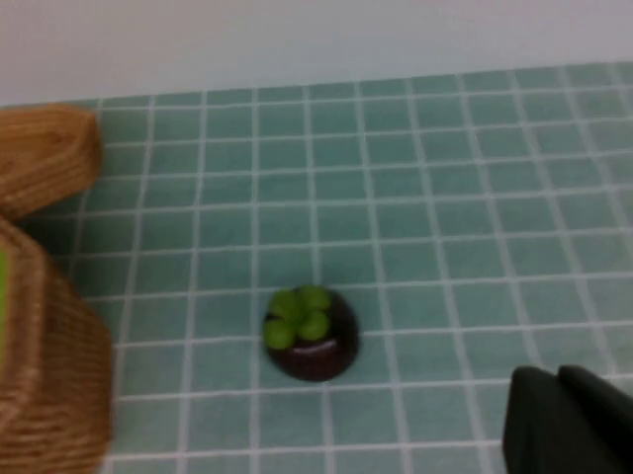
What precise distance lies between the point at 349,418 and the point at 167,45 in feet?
1.185

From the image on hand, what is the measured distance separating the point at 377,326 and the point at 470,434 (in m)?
0.096

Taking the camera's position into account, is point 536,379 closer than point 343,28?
Yes

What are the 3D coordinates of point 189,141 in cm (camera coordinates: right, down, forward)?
(-11.3, -9.8, 54.3)

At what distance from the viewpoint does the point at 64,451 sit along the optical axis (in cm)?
34.8

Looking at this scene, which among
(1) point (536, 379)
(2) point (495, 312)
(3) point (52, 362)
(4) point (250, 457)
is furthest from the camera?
(2) point (495, 312)

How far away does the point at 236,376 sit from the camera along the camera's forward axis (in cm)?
42.1

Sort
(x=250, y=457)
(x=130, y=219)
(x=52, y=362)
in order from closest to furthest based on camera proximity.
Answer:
(x=52, y=362) < (x=250, y=457) < (x=130, y=219)

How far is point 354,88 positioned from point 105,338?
1.054 feet

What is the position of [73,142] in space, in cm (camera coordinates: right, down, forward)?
(-17.8, -7.9, 44.6)

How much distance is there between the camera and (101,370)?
40.8 centimetres

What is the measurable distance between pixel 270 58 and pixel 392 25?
0.114 metres

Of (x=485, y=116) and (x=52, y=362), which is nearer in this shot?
(x=52, y=362)

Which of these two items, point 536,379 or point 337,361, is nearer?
point 536,379

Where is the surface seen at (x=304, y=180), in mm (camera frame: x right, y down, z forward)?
(-9, -60, 515)

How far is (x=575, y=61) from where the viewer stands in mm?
582

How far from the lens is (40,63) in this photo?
549mm

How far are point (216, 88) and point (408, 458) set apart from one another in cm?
38.3

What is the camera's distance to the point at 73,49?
539mm

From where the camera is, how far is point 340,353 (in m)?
0.390

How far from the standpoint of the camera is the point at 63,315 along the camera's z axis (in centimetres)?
36.1

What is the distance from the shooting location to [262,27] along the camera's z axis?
1.736 feet

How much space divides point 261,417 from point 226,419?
23mm
